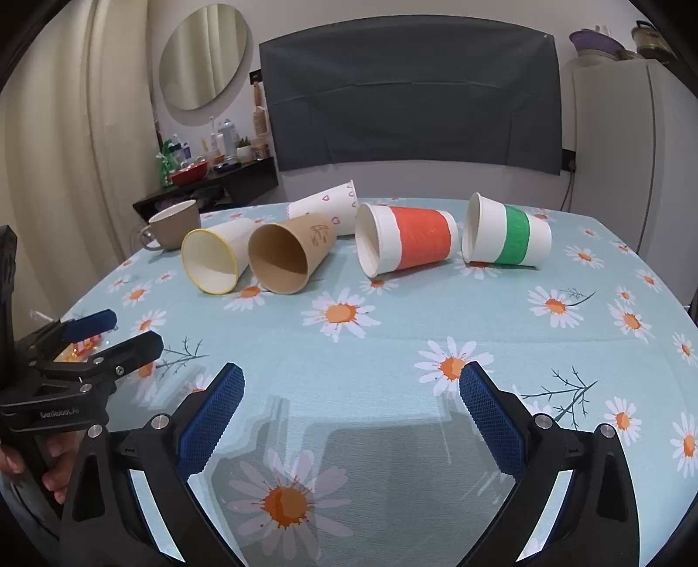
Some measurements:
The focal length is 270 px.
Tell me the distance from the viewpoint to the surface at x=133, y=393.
16.0 cm.
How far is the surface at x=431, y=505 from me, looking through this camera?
9.4 cm.
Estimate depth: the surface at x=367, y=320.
21.5 cm.
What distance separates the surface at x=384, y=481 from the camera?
11.0 cm.
